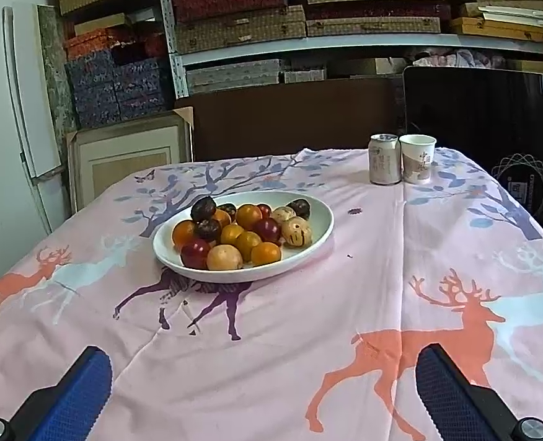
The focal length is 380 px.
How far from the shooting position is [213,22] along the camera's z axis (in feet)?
4.510

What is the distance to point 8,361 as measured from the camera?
1.116 feet

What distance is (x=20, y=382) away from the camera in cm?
31.1

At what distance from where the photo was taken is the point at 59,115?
162.4cm

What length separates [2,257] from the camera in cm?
130.1

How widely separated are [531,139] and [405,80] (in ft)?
1.816

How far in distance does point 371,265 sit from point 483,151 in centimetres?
110.5

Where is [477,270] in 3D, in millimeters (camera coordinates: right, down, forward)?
(251, 58, 414)

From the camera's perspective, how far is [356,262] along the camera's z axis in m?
0.477

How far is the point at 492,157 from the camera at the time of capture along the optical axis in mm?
1275

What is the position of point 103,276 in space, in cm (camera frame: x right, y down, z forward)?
(-24.2, 7.9, 51.1)

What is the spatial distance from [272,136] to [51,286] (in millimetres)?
1155

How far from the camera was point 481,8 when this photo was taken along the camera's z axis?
1148 mm

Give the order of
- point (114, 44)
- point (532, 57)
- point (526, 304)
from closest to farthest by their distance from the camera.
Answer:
point (526, 304)
point (532, 57)
point (114, 44)

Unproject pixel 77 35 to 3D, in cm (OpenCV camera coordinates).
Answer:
(-95.3, -93.1, 155.9)

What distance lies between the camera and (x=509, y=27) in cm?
113.5

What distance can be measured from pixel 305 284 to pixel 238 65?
128.4 centimetres

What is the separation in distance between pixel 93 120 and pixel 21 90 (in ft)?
1.402

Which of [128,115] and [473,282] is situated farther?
[128,115]

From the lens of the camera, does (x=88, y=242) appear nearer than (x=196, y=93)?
Yes

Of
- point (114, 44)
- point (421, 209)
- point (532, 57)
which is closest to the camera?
point (421, 209)

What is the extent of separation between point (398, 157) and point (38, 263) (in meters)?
0.680

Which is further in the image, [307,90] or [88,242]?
[307,90]
